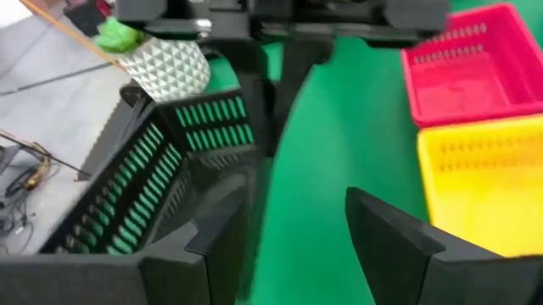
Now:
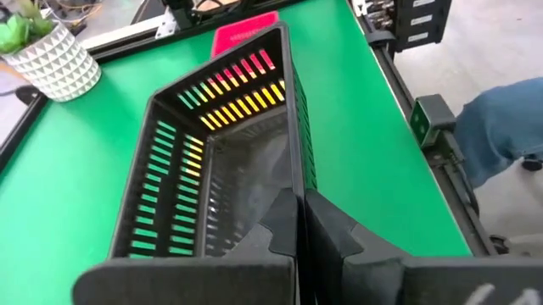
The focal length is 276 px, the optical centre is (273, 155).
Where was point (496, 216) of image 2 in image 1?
out of view
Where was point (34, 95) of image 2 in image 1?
[138, 95]
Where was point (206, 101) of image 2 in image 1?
moved
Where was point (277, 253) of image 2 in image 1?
on the gripper
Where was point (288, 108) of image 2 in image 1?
moved
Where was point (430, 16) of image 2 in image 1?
out of view
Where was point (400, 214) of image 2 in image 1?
out of view
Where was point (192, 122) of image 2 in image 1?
moved
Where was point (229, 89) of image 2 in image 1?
moved
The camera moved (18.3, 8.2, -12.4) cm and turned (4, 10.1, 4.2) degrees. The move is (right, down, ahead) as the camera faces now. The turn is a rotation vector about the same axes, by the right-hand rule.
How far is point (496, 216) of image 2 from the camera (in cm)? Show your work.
Match in image 1: out of view, so can't triangulate
Depth by eye ≈ 108.3 cm
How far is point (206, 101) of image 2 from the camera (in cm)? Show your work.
Match in image 1: it moved, so can't triangulate
Depth by eye ≈ 19.9 cm
